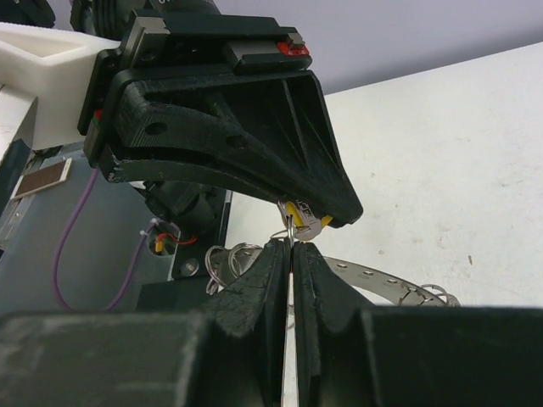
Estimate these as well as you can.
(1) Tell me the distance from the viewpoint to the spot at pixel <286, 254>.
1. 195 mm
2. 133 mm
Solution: 2. 133 mm
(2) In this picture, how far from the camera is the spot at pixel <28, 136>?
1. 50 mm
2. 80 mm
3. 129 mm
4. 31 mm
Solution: 3. 129 mm
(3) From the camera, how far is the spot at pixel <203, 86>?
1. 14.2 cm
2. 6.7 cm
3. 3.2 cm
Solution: 1. 14.2 cm
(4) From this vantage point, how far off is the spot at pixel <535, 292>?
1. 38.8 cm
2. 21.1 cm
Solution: 1. 38.8 cm
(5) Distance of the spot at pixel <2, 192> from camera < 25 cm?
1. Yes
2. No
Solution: 1. Yes
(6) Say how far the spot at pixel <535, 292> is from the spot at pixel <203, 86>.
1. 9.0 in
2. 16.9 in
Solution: 2. 16.9 in
